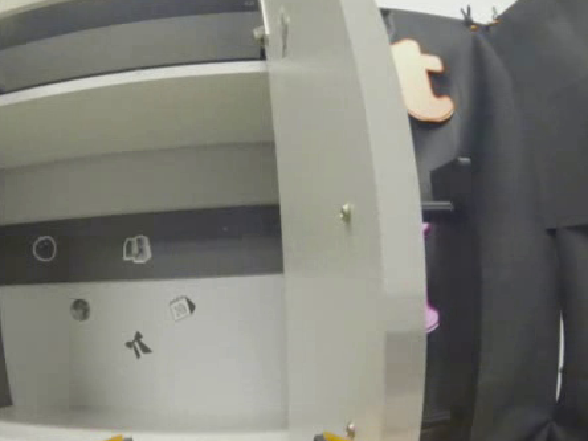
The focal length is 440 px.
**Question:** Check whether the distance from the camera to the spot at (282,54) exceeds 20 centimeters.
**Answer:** yes

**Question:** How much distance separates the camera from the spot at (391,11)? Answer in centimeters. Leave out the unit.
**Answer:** 108.8

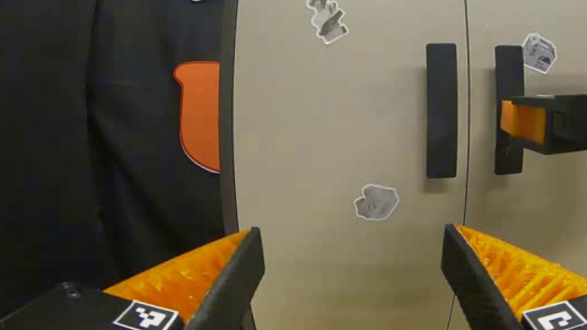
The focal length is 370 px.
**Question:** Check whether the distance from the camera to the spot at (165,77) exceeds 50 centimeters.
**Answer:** yes

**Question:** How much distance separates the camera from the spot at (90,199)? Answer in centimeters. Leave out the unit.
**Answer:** 78.6

